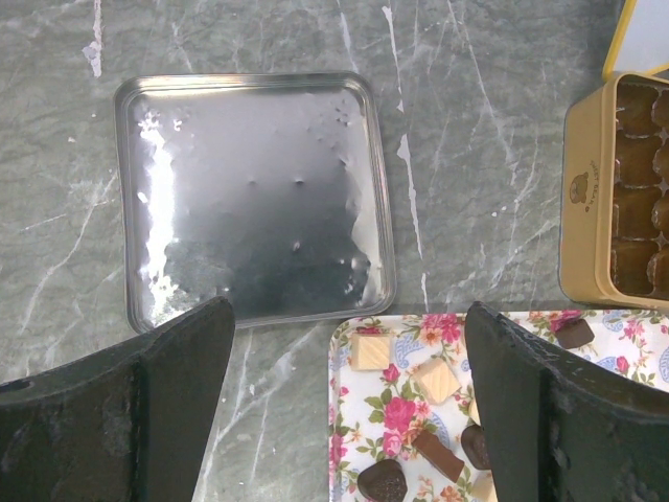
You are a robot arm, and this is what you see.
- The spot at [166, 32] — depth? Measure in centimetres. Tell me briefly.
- The spot at [166, 32] is at a depth of 34.5 cm.
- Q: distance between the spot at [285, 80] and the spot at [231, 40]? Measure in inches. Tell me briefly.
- Measured in 3D, the distance from the spot at [285, 80] to the spot at [231, 40] is 2.0 in.
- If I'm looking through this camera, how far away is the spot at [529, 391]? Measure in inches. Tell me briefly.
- The spot at [529, 391] lies at roughly 3.4 in from the camera.
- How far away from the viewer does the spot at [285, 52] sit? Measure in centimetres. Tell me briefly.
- Measured from the camera, the spot at [285, 52] is 35.8 cm away.
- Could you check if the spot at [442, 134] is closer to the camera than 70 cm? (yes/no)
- Yes.
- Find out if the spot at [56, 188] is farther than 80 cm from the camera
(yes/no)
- No.
